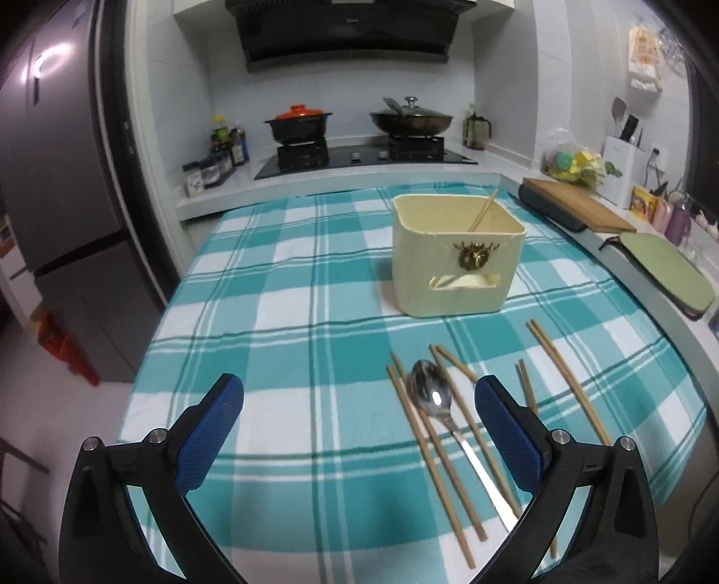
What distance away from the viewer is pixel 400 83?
0.987m

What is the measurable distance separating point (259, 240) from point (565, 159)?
999 mm

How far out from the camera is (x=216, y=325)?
0.362m

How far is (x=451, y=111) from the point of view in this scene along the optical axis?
1.089 m

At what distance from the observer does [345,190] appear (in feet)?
2.429

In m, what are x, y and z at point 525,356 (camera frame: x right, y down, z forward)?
(0.208, 0.074, 0.293)

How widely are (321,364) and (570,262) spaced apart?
51.4 centimetres

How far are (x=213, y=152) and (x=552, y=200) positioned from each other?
3.913ft

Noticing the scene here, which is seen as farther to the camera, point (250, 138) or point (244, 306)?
point (250, 138)

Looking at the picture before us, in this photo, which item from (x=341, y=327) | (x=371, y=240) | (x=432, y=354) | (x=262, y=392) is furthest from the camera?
(x=371, y=240)

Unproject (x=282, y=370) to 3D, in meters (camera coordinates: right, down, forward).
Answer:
(-0.086, 0.084, 0.303)

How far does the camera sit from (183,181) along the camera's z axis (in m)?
0.713

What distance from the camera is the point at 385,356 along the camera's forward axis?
31.4cm

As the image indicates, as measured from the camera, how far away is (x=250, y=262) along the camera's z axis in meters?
0.493

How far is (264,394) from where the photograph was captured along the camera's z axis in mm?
279

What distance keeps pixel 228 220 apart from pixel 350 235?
361 millimetres

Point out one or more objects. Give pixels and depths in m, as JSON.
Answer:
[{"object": "bench", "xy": [270, 288], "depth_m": 0.423}, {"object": "small gold ornament", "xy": [472, 256], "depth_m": 0.294}, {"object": "steel spoon", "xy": [432, 395], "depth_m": 0.250}]

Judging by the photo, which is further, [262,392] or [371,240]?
[371,240]
